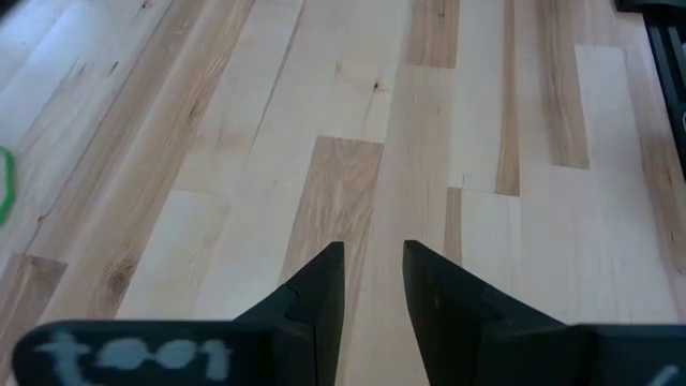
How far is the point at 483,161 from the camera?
0.734ft

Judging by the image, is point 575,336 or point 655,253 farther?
point 655,253

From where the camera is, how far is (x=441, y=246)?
201 mm

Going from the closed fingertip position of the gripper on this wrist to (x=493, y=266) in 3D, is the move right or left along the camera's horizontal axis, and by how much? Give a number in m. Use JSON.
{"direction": "right", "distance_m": 0.073}

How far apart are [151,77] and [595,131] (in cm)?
32.7

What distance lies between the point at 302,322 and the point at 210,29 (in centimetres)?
30.6

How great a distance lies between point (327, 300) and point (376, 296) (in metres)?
0.129

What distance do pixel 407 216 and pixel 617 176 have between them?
0.134m

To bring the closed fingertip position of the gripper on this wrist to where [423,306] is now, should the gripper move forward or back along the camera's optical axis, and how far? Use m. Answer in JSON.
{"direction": "back", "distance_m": 0.023}

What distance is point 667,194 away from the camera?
207 mm

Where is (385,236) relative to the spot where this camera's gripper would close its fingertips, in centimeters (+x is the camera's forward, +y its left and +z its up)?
(9.6, -1.4, -0.4)

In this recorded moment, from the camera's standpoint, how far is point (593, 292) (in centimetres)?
18.5

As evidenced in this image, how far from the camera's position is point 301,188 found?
22.3 centimetres

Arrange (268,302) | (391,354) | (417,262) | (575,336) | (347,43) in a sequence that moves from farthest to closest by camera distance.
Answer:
(347,43)
(391,354)
(417,262)
(268,302)
(575,336)

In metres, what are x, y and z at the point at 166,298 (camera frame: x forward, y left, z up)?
(0.197, 0.102, -0.058)

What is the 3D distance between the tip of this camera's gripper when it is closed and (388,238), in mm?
97

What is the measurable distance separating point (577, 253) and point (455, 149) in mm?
93

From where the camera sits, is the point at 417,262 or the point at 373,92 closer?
the point at 417,262

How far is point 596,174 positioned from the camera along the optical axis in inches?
8.47

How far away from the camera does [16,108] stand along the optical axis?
26.7 cm

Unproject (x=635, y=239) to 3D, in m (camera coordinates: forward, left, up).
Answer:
(0.196, -0.166, -0.024)

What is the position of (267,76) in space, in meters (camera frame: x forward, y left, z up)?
(0.266, 0.060, 0.092)

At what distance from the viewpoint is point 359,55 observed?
0.270 m

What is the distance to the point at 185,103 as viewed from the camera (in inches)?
10.23

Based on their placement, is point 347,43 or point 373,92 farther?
point 347,43

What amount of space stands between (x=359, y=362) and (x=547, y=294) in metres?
0.107

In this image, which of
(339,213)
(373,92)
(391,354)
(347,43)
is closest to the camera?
(391,354)
